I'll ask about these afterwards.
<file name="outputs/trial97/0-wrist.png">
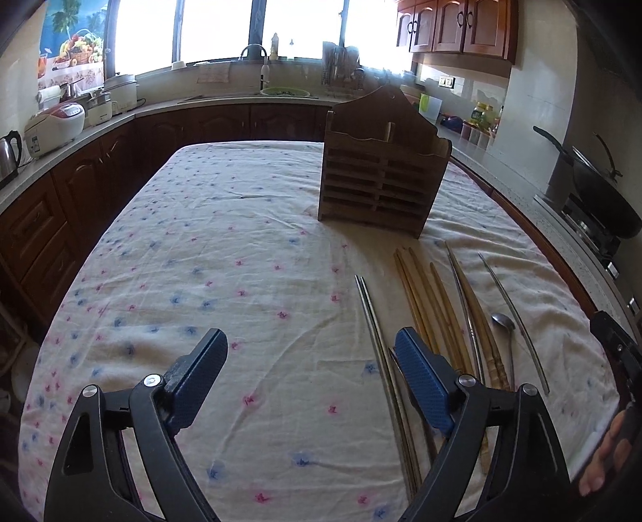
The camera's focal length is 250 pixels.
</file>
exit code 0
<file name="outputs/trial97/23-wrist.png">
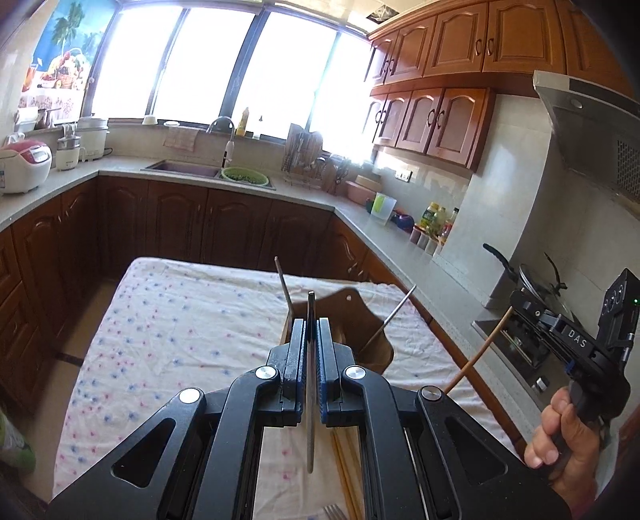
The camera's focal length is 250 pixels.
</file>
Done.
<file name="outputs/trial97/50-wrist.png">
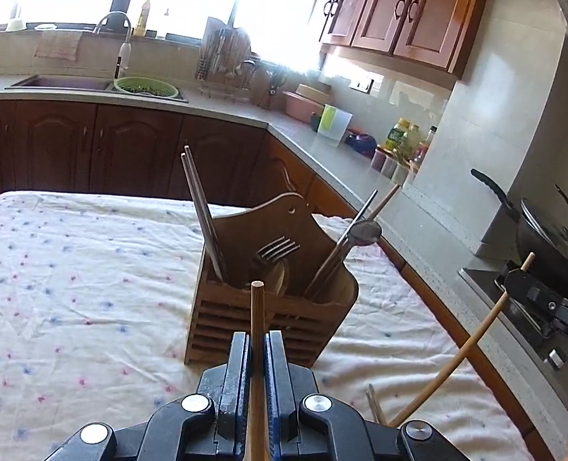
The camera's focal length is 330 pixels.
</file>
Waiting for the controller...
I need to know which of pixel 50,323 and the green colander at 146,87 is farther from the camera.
The green colander at 146,87
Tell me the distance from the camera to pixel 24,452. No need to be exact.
~16 centimetres
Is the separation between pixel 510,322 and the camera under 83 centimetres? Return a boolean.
True
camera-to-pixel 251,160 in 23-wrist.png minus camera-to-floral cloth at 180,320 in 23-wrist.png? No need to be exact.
~124 centimetres
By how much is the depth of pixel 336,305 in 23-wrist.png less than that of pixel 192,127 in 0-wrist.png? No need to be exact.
78 centimetres
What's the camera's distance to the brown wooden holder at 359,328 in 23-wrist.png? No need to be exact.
~35 centimetres
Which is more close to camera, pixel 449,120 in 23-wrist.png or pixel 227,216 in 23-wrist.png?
Pixel 449,120 in 23-wrist.png
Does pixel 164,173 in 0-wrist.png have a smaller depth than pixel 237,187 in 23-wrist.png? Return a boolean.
True
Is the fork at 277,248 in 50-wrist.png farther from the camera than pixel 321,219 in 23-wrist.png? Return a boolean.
False
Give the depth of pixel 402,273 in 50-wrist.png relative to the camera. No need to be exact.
~70 centimetres
